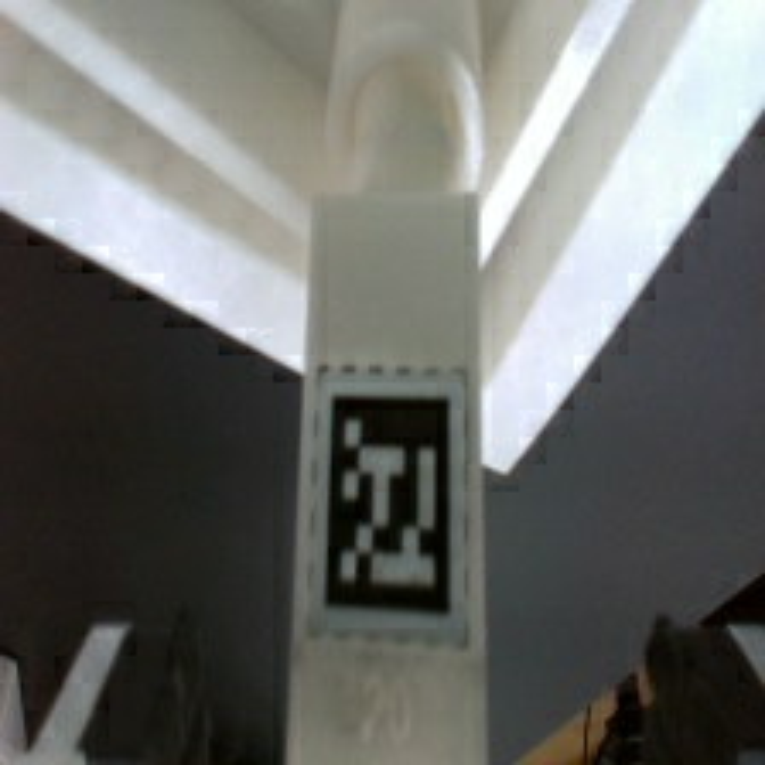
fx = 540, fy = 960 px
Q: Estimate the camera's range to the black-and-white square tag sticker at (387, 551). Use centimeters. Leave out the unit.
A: 8.7
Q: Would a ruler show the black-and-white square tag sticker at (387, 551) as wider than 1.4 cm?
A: Yes
